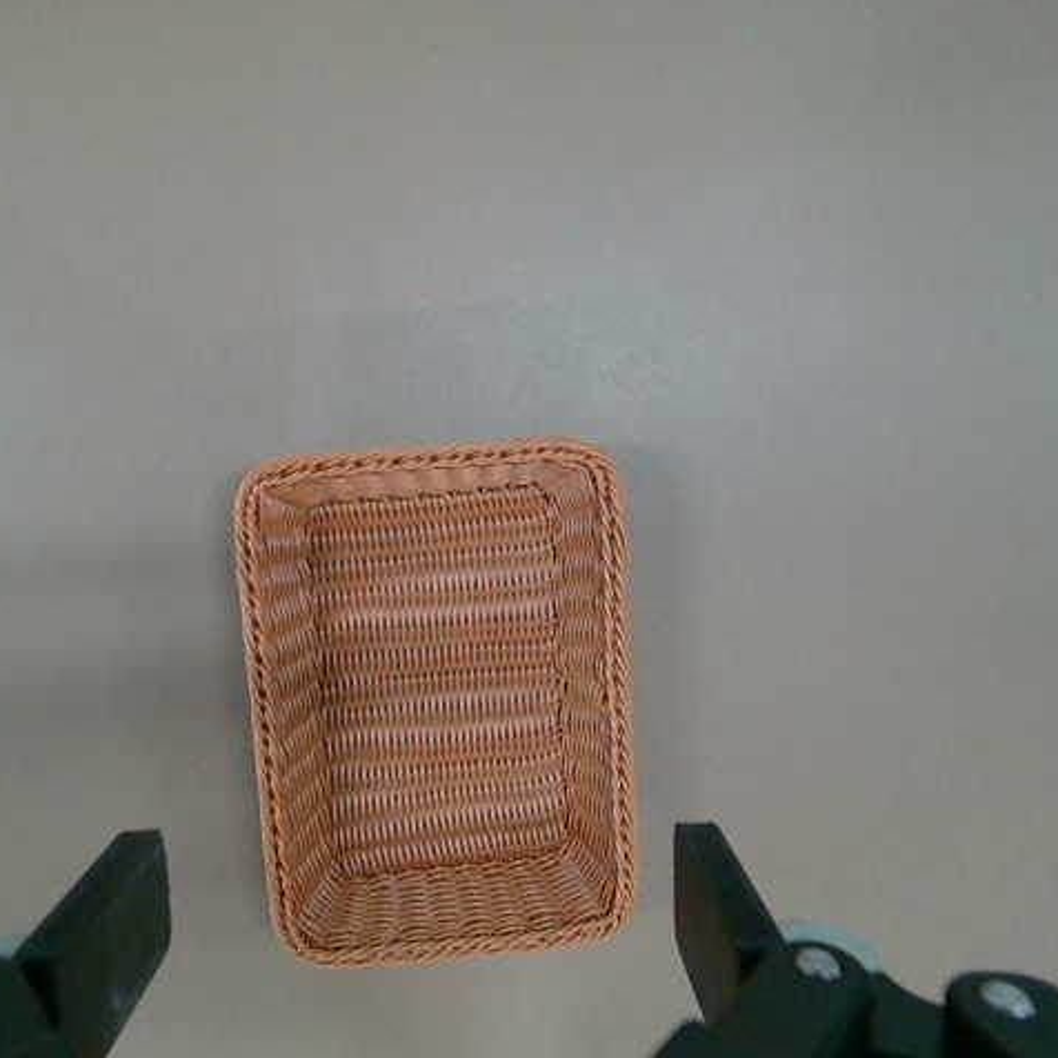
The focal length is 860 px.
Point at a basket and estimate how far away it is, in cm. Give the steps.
Location: (436, 590)
Edge pixels: (423, 449), (463, 955)
Span in pixels = √((463 - 423)² + (955 - 449)²) = 508 px
Real span ≈ 33.8 cm
Distance = focal length · real span / span in pixels = 860 · 33.8 / 508 = 57.2 cm
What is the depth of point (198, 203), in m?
0.576
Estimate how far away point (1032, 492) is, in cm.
61.7
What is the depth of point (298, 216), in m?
0.579
